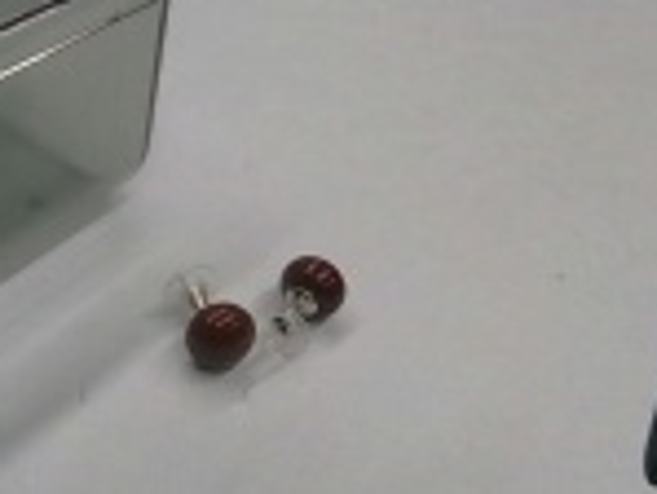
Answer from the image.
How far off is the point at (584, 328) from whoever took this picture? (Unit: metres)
It's roughly 0.179 metres from the lens.
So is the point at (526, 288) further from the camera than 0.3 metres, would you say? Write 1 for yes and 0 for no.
0
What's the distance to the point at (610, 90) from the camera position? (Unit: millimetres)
About 242 millimetres.
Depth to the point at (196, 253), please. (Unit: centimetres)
It's roughly 17.3 centimetres from the lens.
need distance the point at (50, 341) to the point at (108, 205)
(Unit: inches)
Straight line: 1.4 inches.
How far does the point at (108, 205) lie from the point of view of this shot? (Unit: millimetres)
Depth: 178 millimetres.
